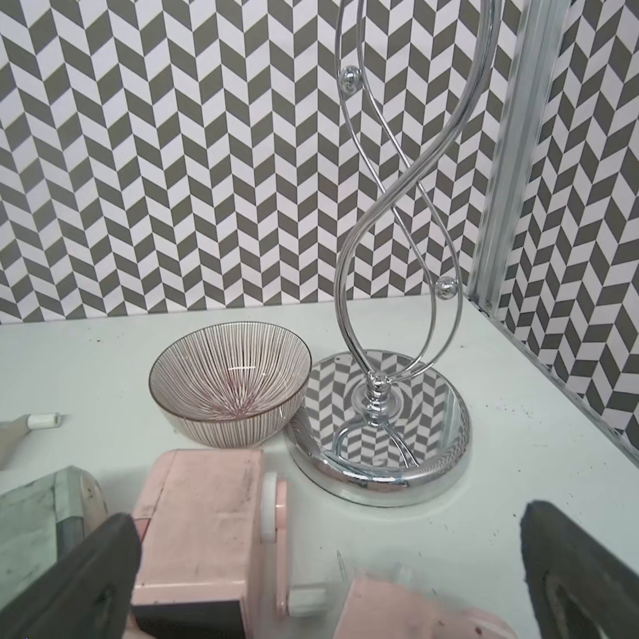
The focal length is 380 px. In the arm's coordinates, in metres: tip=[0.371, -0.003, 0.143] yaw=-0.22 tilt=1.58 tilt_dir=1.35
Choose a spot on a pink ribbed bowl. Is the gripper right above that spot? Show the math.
Pink ribbed bowl: at (229, 381)
Where the gripper would land: below the picture
Offset right in the picture: about -0.054 m
Offset up in the picture: about 0.240 m
Picture right, in the arm's axes = (cos(yaw), sin(yaw)) = (cos(-0.22), sin(-0.22)) = (0.976, -0.218)
Picture up, in the arm's axes = (-sin(yaw), cos(yaw)) = (0.218, 0.976)
Move = offset right * picture right + offset up * picture up = -0.054 * (0.976, -0.218) + 0.240 * (0.218, 0.976) = (0.000, 0.246) m
New position = tip + move = (0.371, -0.003) + (0.000, 0.246) = (0.371, 0.243) m
Length of the move = sqrt(0.000^2 + 0.246^2) = 0.246 m
Lined up (within 0.02 m)? 0.246 >= 0.02, so no
